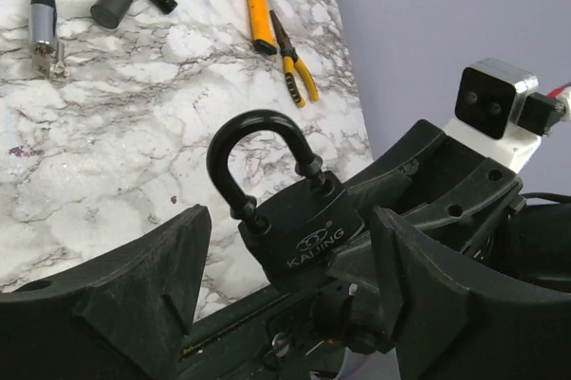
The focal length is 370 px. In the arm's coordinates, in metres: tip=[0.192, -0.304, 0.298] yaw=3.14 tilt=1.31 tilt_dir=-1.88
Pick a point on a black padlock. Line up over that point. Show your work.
Black padlock: pixel (310, 217)
Spot straight below the gripper: (253, 223)
Gap right in the picture ≈ 0.018 m
Gap up in the picture ≈ 0.003 m
Picture right, in the arm's axes = (cos(yaw), sin(yaw)) = (cos(3.14), sin(3.14)) = (-1.000, 0.002)
Picture up, in the arm's axes = (-sin(yaw), cos(yaw)) = (-0.002, -1.000)
Move = gap right · picture right + gap up · picture up = 0.018 · (-1.000, 0.002) + 0.003 · (-0.002, -1.000) = (-0.018, -0.003) m
Goal = tip + move = (0.192, -0.304) + (-0.018, -0.003) = (0.174, -0.307) m
Distance to move = √((-0.018)² + (-0.003)²) = 0.018 m
Lined up to begin with (within 0.02 m)? 0.018 < 0.02, so yes
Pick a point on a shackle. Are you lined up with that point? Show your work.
Shackle: pixel (256, 120)
Spot straight below the gripper: (253, 223)
Gap right in the picture ≈ -0.023 m
Gap up in the picture ≈ 0.033 m
Picture right, in the arm's axes = (cos(yaw), sin(yaw)) = (cos(3.14), sin(3.14)) = (-1.000, 0.002)
Picture up, in the arm's axes = (-sin(yaw), cos(yaw)) = (-0.002, -1.000)
Move = gap right · picture right + gap up · picture up = -0.023 · (-1.000, 0.002) + 0.033 · (-0.002, -1.000) = (0.023, -0.033) m
Goal = tip + move = (0.192, -0.304) + (0.023, -0.033) = (0.215, -0.337) m
Distance to move = √(0.023² + (-0.033)²) = 0.040 m
Lined up (within 0.02 m)? 0.040 ≥ 0.02, so no
